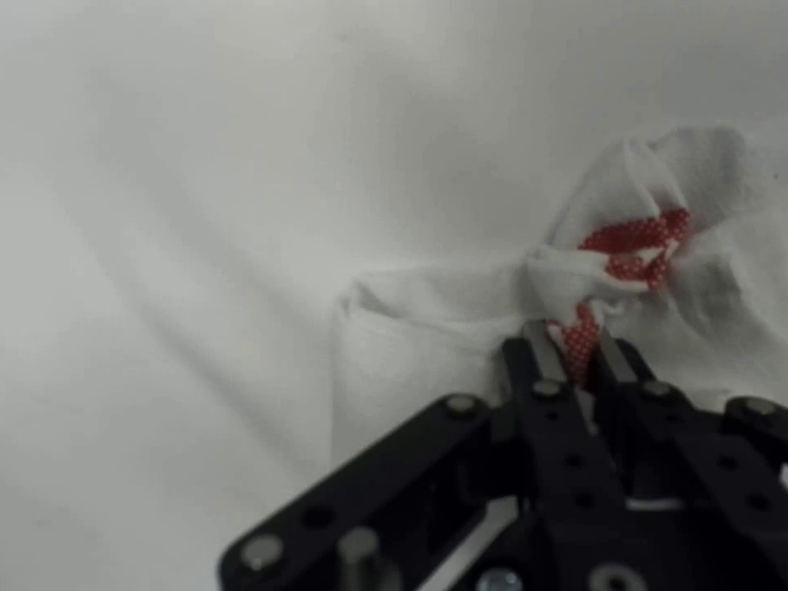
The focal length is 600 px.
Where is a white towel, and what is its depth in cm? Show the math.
Position in the image: (657, 268)
Edge pixels: (336, 318), (784, 258)
Apparent span = √((784 - 336)² + (318 - 258)²) = 452 px
Real span ≈ 13.2 cm
Distance = focal length · real span / apparent span = 600 · 13.2 / 452 = 17.5 cm
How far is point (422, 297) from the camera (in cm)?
18.2
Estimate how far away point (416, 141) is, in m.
0.17
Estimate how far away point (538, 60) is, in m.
0.16
